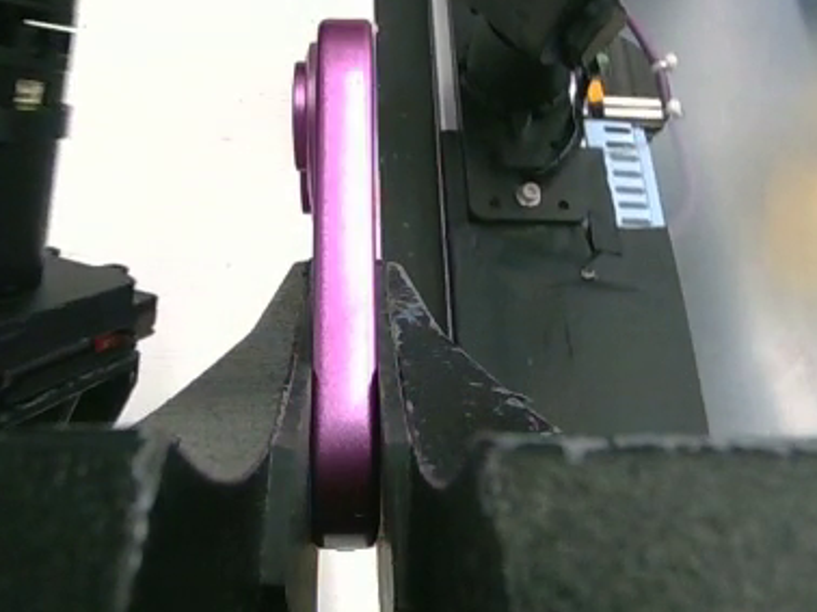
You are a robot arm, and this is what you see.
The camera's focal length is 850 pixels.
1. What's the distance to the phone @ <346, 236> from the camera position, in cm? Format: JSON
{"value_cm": 11.1}
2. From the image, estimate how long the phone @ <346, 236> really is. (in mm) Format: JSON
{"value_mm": 70}
